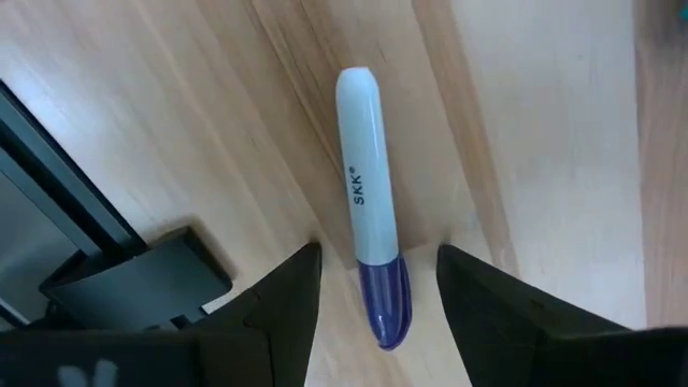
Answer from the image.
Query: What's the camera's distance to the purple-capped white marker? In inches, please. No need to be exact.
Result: 3 inches
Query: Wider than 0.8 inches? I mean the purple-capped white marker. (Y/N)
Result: N
